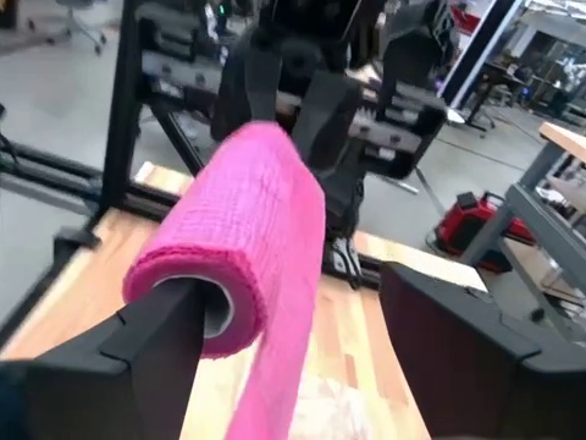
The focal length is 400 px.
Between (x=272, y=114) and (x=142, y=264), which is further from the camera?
(x=272, y=114)

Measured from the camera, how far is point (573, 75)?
4728 millimetres

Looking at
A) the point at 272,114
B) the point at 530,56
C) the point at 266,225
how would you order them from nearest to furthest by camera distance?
the point at 266,225, the point at 272,114, the point at 530,56

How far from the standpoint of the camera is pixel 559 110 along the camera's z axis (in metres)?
4.910

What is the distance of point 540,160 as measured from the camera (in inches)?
75.56

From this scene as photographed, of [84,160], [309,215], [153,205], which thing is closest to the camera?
[309,215]

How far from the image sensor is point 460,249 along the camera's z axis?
2.657 metres

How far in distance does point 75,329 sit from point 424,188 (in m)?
3.442

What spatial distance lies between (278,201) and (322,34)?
0.446ft

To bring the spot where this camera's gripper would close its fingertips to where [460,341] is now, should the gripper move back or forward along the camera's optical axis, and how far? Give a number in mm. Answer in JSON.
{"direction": "back", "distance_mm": 37}

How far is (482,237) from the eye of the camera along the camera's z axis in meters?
2.168

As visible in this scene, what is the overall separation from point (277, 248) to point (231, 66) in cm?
12.8

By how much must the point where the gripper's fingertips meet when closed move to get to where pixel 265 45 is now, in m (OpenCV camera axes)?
(-0.015, -0.111, 0.099)

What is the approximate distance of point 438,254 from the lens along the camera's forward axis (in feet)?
8.763

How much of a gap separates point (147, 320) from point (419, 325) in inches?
2.23

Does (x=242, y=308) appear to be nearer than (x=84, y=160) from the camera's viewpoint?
Yes

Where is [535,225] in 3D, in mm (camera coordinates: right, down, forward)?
(1044, 23, 1792)

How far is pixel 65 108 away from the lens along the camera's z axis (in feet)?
8.137

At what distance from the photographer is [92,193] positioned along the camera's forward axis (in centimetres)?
62.7

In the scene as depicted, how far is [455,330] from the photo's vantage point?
0.245ft

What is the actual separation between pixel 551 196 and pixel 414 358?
2.204 meters

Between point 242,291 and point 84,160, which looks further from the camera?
point 84,160

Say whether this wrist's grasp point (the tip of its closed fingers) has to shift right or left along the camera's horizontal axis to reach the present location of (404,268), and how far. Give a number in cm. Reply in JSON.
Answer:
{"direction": "right", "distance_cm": 2.8}

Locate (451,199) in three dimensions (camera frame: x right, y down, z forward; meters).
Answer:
(1.361, -0.177, 3.537)

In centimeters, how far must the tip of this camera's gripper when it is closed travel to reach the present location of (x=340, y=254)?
61.3

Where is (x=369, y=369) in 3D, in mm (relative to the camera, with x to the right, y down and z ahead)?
(106, 212, 568)

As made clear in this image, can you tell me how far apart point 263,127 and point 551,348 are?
13.0cm
